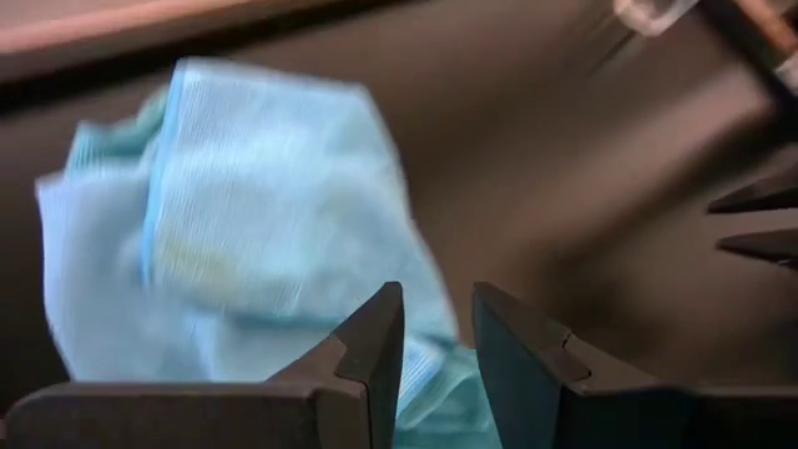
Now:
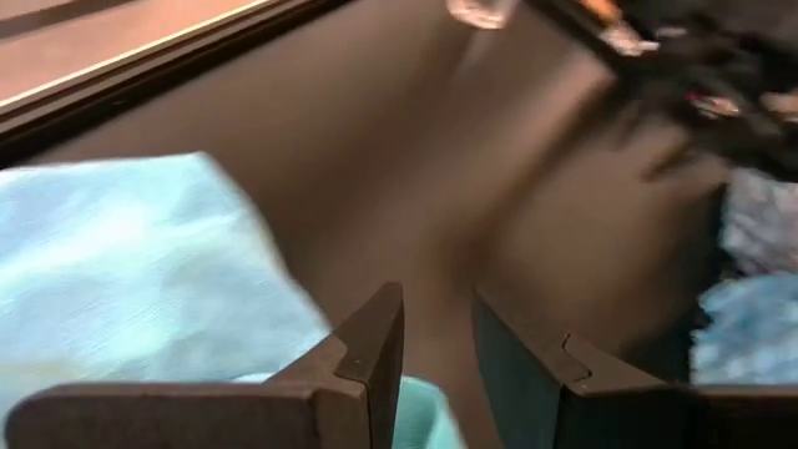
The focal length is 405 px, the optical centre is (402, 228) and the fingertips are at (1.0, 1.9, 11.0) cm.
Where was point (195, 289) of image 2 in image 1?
[340, 225]
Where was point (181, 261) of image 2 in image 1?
[332, 192]
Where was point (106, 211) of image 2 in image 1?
[277, 124]
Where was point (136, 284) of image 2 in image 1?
[291, 203]
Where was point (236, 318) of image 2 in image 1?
[370, 265]
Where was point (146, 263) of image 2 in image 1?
[302, 186]
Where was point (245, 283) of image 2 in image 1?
[383, 232]
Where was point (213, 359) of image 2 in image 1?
[348, 300]
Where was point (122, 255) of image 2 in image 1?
[283, 171]
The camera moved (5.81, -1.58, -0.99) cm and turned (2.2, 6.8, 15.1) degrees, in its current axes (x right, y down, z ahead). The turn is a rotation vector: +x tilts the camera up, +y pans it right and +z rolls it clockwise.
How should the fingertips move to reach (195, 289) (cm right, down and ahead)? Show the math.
Same point in image 1: (340, 225)
Lens distortion: small
Corrected for the turn = (340, 225) rotated by (-2.2, -6.8, -15.1) degrees = (294, 264)
Shift in x = 294 - 195 = 99 px
Pixels from centre = 294 - 402 = -108 px
Depth = (focal length × move right - pixels from centre × move ahead) / shift = (405 × 5.81 - (-108) × (-0.99)) / 99 = (2353.05 - 106.92) / 99 = 2246.13 / 99 = 22.7 cm
Right of the camera ≈ -11.8 cm
Down from the camera ≈ 3.5 cm
Offset = (right, down, depth) - fingertips = (-11.8, 3.5, 22.7) - (1.0, 1.9, 11.0) = (-12.8, 1.6, 11.7) cm
Would the fingertips close on that exact spot? no
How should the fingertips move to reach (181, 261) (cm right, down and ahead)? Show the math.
Same point in image 1: (332, 192)
Lens distortion: small
Corrected for the turn = (332, 192) rotated by (-2.2, -6.8, -15.1) degrees = (277, 233)
Shift in x = 277 - 181 = 96 px
Pixels from centre = 277 - 402 = -125 px
Depth = (focal length × move right - pixels from centre × move ahead) / shift = (405 × 5.81 - (-125) × (-0.99)) / 96 = (2353.05 - 123.75) / 96 = 2229.3 / 96 = 23.2 cm
Right of the camera = (x - centre x) × depth / focal length = (181 - 402) × 23.2 / 405 = -12.7 cm
Down from the camera = (y - centre y) × depth / focal length = (261 - 228) × 23.2 / 405 = 1.9 cm
Offset = (right, down, depth) - fingertips = (-12.7, 1.9, 23.2) - (1.0, 1.9, 11.0) = (-13.7, 0.0, 12.2) cm
Would the fingertips close on that exact spot? no
